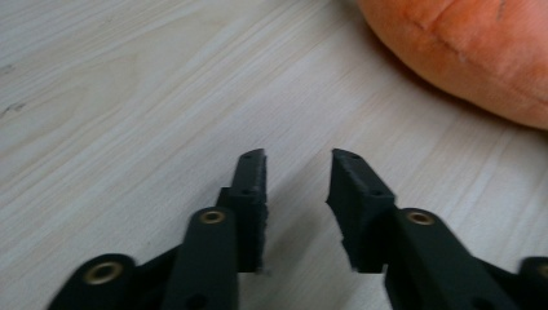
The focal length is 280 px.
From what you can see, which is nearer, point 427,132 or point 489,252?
point 489,252

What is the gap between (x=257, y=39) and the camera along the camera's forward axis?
0.162 meters

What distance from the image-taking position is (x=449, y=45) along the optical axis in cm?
11.8

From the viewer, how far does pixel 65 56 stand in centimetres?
15.1

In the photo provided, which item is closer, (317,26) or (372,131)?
(372,131)

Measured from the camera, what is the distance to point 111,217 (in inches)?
4.55

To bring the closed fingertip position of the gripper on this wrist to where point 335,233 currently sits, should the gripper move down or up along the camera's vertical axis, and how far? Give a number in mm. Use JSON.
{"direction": "down", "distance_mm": 25}

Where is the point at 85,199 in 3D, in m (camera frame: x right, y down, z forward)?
(-0.080, 0.019, 0.118)

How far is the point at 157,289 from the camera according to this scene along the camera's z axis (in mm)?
61

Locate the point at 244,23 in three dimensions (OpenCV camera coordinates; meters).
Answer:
(-0.017, -0.079, 0.167)

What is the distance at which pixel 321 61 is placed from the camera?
157 mm

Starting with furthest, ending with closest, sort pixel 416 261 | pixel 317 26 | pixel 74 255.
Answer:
pixel 317 26
pixel 74 255
pixel 416 261

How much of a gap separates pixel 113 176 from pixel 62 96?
2.16 inches

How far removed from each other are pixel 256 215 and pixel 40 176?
0.109m

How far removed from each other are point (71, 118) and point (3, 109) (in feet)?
0.110

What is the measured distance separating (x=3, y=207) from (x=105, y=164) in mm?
41

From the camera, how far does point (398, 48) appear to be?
0.456 ft

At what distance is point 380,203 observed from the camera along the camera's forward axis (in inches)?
2.86

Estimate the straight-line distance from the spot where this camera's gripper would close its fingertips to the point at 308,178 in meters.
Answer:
0.015

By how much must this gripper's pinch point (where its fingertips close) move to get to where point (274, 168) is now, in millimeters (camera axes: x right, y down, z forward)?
(-9, -1, 15)

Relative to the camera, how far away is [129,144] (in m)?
0.130

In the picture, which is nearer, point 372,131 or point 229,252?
point 229,252

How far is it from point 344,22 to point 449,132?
0.290ft

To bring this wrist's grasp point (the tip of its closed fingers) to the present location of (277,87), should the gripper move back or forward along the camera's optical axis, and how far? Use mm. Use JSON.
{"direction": "forward", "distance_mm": 34}

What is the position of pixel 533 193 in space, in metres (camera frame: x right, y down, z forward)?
(0.120, 0.017, 0.129)

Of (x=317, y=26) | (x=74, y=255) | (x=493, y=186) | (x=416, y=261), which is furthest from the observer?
(x=317, y=26)

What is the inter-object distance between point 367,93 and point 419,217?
0.093m
